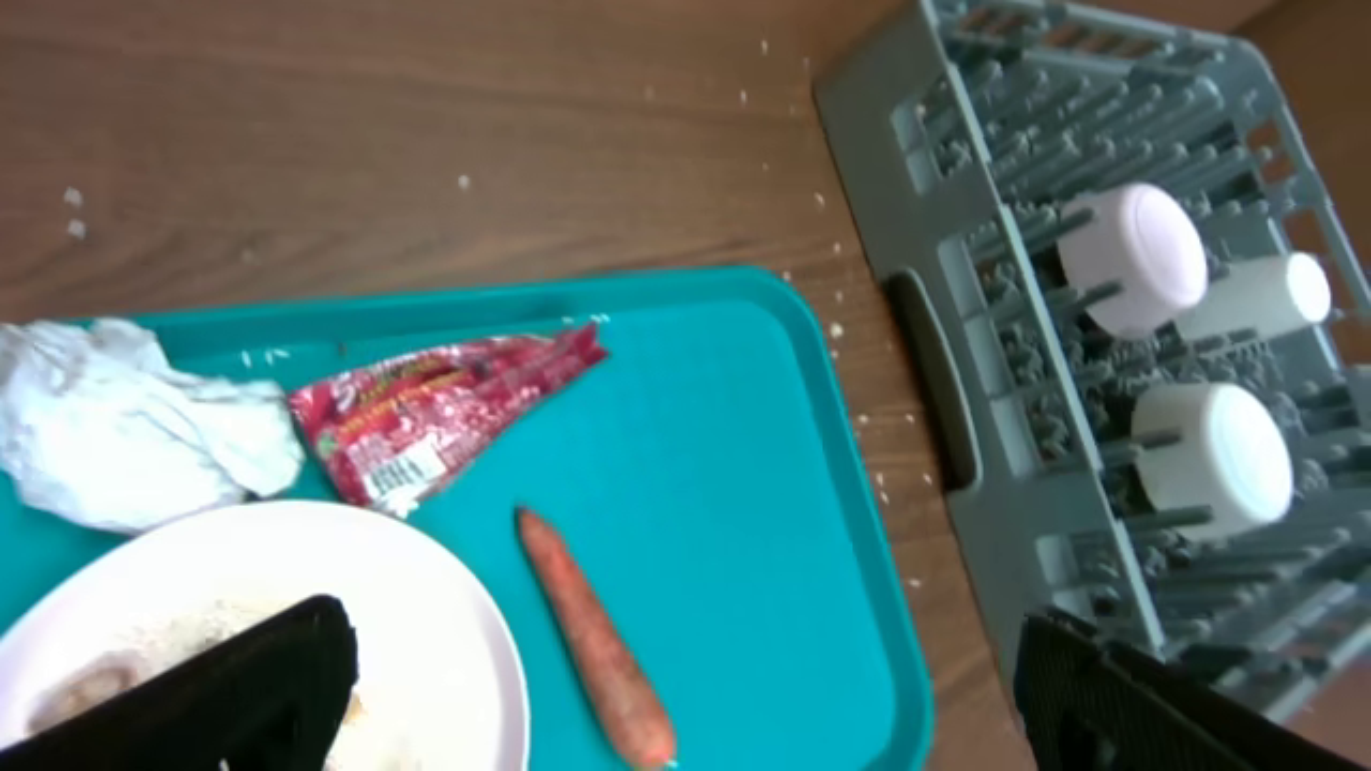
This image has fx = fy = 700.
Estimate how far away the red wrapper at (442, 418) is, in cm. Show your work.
Physical size ≈ 12.5 cm
Endpoints: (323, 462), (595, 363)
Apparent size = √((595 - 323)² + (462 - 363)²) = 289 px
Depth = focal length × physical size / apparent size = 700 × 12.5 / 289 = 30.3 cm
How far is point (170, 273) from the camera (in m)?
0.294
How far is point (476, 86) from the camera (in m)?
0.385
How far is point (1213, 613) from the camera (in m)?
0.463
